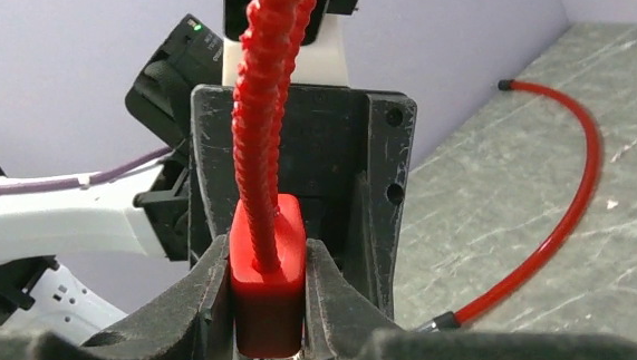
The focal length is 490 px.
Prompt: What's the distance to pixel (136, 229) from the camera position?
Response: 0.339 metres

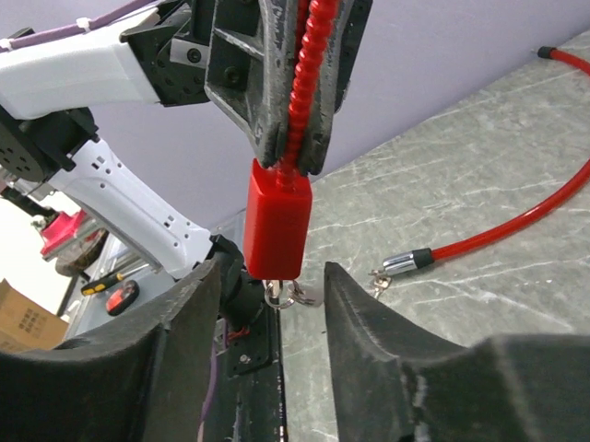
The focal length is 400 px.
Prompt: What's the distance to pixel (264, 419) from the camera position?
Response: 0.483 metres

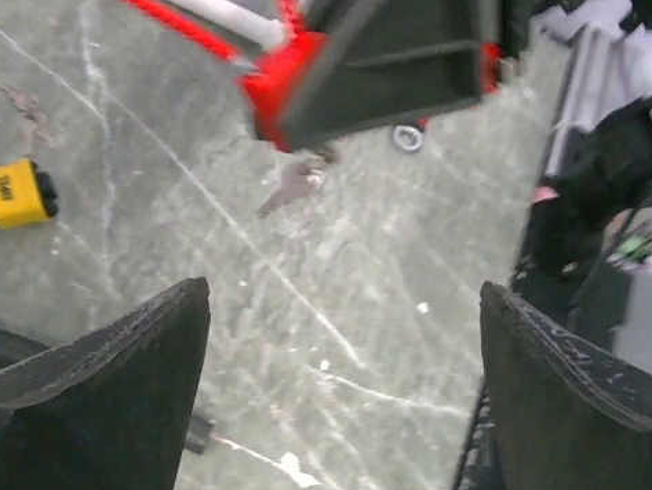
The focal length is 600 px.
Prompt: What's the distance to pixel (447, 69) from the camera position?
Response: 0.225 metres

